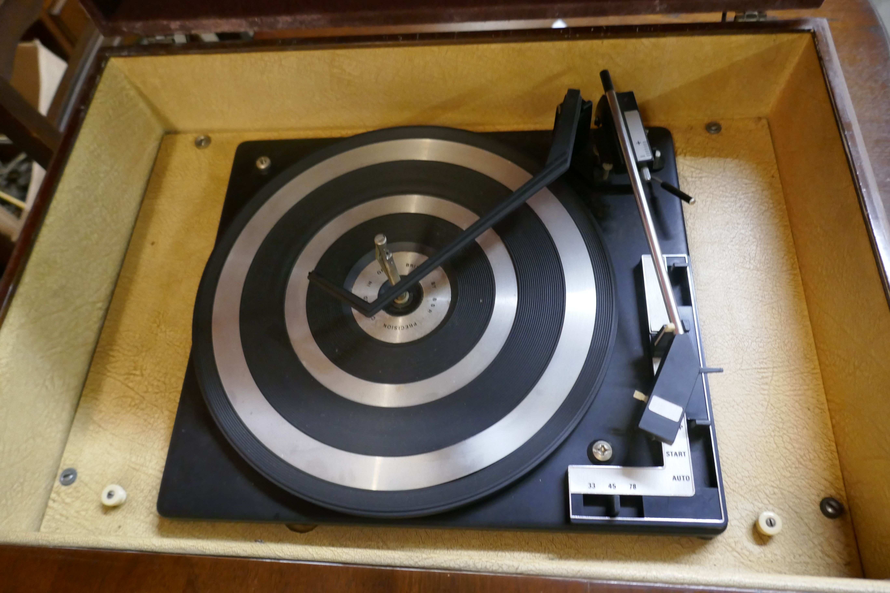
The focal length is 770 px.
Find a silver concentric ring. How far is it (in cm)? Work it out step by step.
Position in the image: (447, 456)
Opposite edges: (222, 387), (591, 277)
Size in pixels = √((591 - 222)² + (387 - 277)²) = 385 px
Actual size ≈ 24.3 cm
Distance = focal length × actual size / size in pixels = 770 × 24.3 / 385 = 48.6 cm
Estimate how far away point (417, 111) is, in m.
0.609
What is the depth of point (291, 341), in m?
0.507
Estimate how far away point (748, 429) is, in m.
0.484
